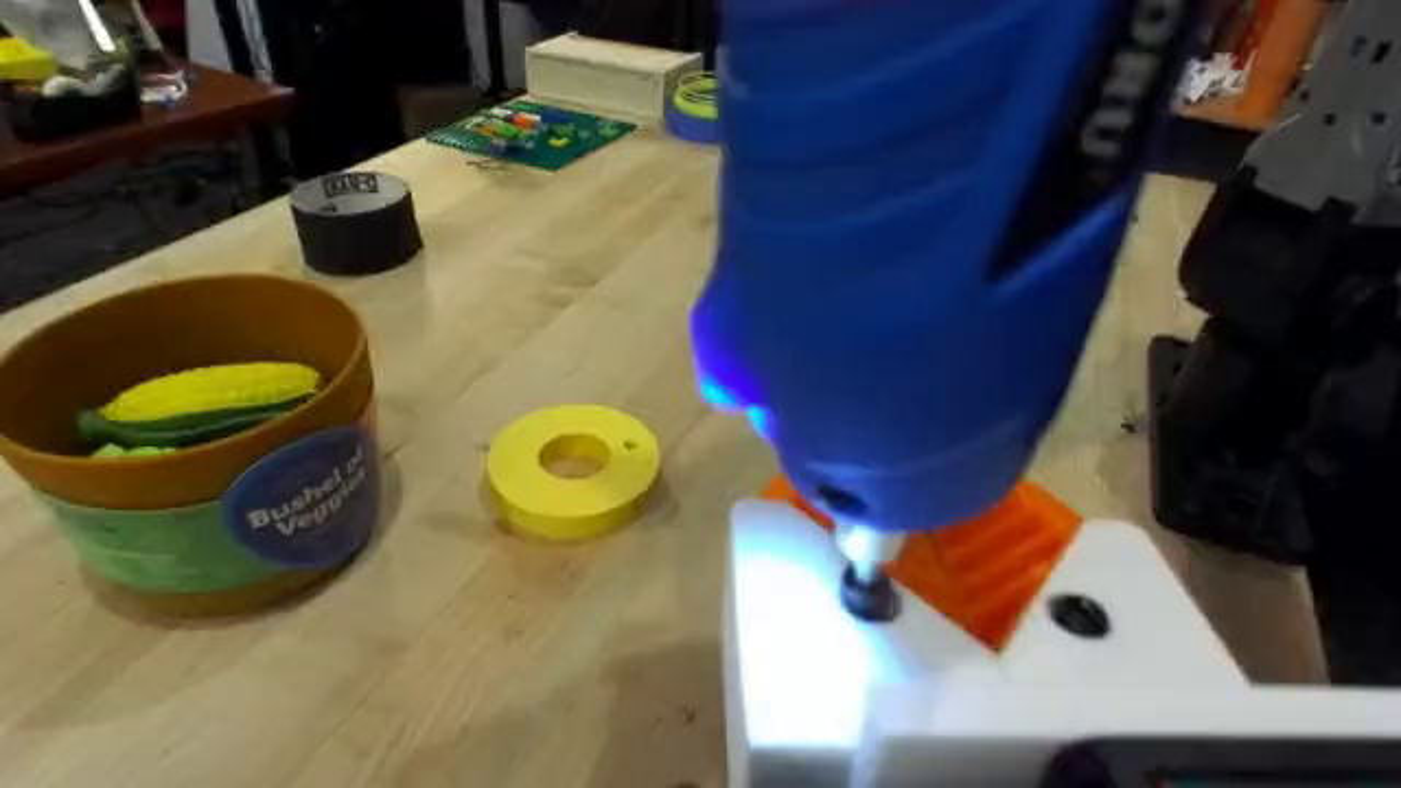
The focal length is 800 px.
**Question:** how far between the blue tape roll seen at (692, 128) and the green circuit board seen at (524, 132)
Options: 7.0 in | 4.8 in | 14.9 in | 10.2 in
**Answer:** 7.0 in

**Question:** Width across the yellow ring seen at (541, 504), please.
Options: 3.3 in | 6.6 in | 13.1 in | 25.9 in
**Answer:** 3.3 in

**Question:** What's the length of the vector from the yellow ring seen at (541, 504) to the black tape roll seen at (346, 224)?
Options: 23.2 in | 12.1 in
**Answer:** 12.1 in

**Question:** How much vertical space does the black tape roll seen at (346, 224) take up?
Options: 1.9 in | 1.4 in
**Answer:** 1.9 in

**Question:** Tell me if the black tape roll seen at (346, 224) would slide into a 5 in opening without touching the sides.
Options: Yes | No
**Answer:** Yes

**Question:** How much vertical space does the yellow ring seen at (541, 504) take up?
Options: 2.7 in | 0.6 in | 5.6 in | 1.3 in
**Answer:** 0.6 in

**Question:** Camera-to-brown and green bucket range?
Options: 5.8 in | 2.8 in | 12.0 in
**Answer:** 12.0 in

